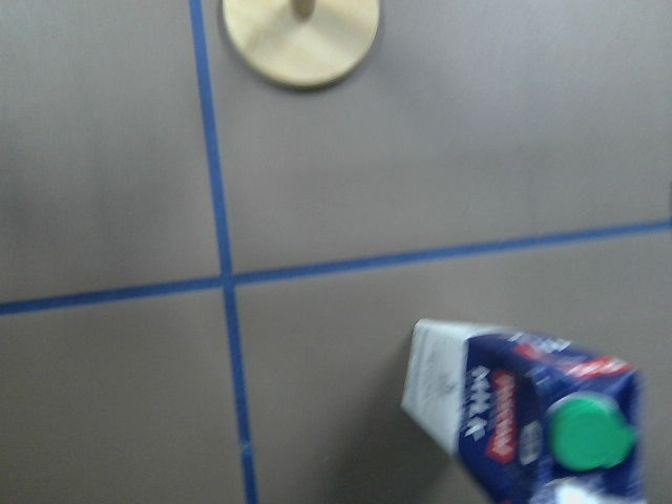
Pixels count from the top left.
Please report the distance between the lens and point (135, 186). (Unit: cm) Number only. 38.9
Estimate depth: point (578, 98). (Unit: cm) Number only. 42.9
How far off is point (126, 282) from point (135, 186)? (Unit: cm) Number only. 7.7
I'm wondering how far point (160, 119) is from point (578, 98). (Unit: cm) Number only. 35.7
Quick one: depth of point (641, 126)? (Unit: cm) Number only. 43.4
